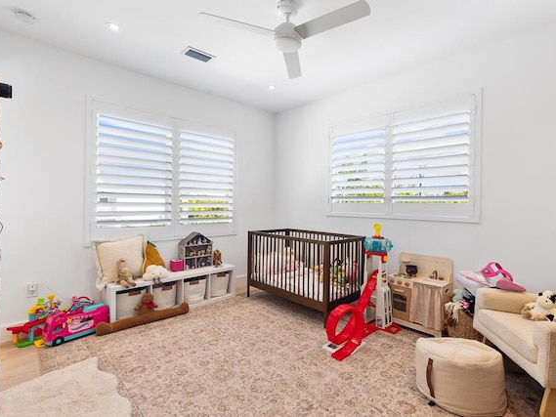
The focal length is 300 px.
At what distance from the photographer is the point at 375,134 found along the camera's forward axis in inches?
137

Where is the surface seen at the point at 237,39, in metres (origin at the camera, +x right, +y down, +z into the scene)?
(-0.36, -1.53, 2.70)

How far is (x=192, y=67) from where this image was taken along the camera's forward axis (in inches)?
131

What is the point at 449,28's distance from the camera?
95.3 inches

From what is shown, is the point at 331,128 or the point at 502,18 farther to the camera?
the point at 331,128

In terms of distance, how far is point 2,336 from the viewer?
2.75 metres

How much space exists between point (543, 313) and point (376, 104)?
8.44 ft

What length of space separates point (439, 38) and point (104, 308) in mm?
4017

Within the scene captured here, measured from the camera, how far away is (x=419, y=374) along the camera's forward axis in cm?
192

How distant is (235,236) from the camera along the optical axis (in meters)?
4.43

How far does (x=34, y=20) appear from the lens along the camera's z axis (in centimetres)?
255

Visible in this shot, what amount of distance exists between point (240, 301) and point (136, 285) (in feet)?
4.13

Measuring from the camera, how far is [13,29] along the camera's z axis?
8.92ft

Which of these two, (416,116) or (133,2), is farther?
(416,116)

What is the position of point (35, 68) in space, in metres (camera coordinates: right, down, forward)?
(-2.26, -1.30, 2.88)

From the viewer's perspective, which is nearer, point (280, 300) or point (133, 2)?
point (133, 2)

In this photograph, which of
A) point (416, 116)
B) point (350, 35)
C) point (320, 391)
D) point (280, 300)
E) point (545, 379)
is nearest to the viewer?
point (545, 379)

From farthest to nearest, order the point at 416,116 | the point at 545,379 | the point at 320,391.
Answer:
the point at 416,116, the point at 320,391, the point at 545,379

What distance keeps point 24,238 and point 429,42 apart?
412 centimetres

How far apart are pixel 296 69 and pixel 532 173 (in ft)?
7.15

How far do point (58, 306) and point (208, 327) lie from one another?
4.70 feet

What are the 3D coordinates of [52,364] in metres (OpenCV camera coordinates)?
(-1.72, 1.20, 2.35)

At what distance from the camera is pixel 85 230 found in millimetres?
3167
